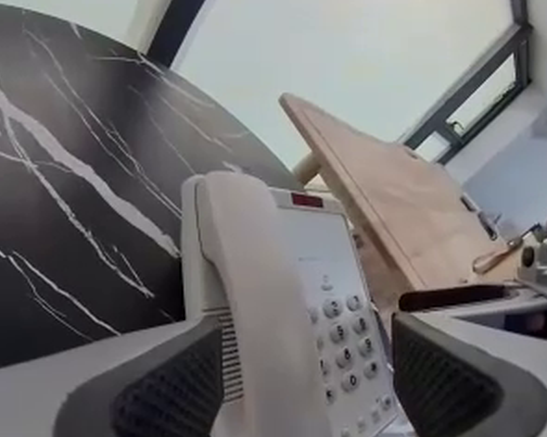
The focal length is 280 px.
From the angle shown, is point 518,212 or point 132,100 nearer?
point 132,100

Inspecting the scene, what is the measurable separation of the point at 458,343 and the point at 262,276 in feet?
0.332

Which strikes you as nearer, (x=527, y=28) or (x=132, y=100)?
(x=132, y=100)

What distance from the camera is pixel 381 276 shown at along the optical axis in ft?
1.253

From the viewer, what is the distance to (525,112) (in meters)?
1.690

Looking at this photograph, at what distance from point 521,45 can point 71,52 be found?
2.232 metres

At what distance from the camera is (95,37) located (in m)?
0.322

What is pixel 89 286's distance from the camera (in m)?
0.168

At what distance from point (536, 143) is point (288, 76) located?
10.040ft

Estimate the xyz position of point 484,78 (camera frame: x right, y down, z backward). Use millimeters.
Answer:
(1315, -859, -1313)

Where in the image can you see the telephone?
(279, 339)

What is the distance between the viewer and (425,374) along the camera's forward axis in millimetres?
72

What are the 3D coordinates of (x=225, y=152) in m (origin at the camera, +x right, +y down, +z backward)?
(-0.060, -0.080, -0.339)

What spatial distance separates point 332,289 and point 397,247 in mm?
225

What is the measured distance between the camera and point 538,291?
14.5 centimetres

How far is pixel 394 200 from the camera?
0.516 m

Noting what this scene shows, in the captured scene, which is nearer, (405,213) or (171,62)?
(405,213)

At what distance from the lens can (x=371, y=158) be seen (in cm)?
60.1
